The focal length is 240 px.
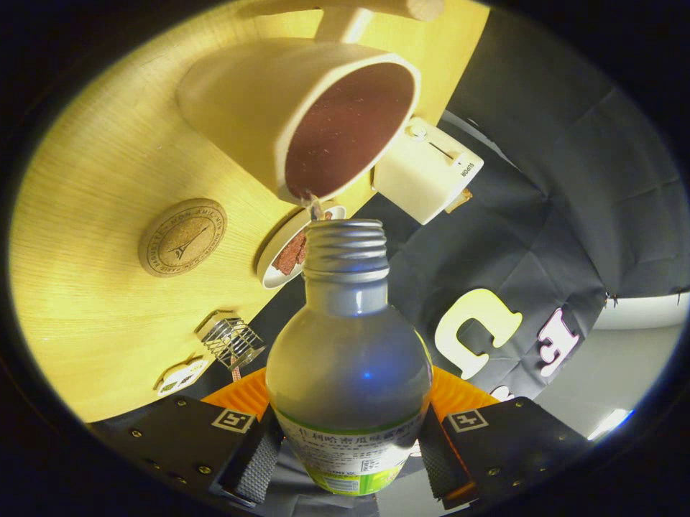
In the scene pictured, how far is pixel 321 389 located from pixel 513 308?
876mm

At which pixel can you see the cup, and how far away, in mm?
(289, 115), 44 mm

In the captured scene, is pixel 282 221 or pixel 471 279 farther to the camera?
pixel 471 279

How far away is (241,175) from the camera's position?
0.19 meters

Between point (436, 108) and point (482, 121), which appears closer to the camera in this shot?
point (436, 108)

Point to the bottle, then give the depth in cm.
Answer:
(348, 359), 6.9 cm

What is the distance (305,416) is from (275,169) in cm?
9.3

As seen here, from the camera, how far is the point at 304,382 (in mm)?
67

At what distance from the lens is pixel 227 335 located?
0.34m

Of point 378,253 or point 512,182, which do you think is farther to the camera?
point 512,182

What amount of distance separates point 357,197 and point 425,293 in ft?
1.26

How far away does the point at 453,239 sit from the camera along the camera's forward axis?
2.244ft

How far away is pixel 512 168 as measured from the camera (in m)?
0.70

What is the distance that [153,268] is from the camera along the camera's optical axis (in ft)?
0.54

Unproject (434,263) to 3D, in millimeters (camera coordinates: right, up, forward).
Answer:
(271, -15, 678)

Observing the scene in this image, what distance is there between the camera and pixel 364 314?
0.08m

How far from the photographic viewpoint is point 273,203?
0.27 meters

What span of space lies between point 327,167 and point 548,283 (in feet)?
3.32

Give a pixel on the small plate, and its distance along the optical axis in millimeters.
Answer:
[274,248], 326 millimeters

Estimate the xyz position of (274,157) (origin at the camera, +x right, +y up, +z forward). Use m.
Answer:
(-0.019, 0.031, 0.056)
